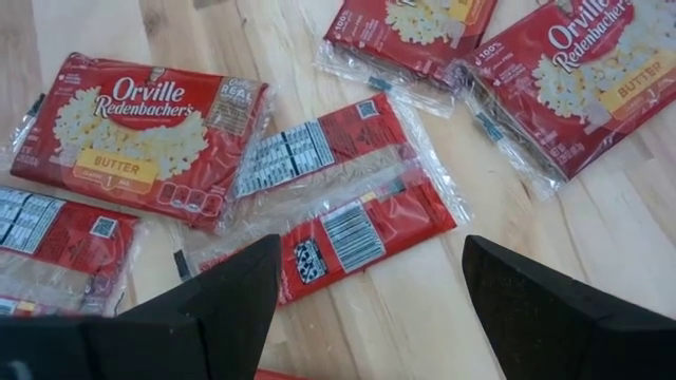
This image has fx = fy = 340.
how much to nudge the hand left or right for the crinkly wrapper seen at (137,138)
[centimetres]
That's 14.9 centimetres left.

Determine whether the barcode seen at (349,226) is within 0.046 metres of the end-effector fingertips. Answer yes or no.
No.

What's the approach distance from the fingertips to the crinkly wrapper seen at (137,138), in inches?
Close to 5.2 inches.

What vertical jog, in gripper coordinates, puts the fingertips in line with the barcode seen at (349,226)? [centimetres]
The gripper should go 3.9 centimetres down.

